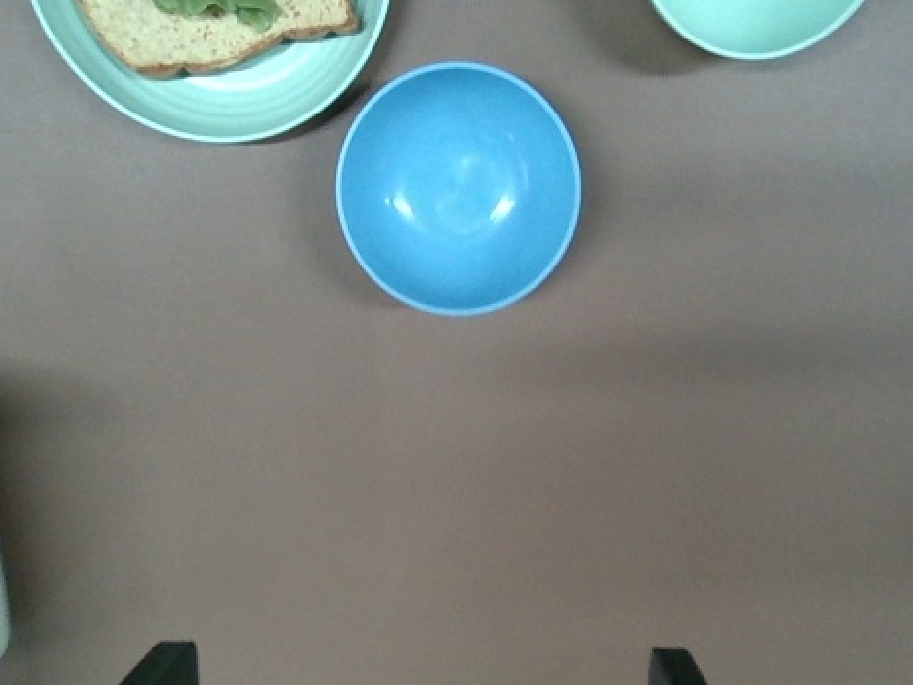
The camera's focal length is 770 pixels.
**how wide the blue bowl at pixel (x=459, y=168) is?
A. 134mm B. 73mm C. 40mm**
A. 134mm

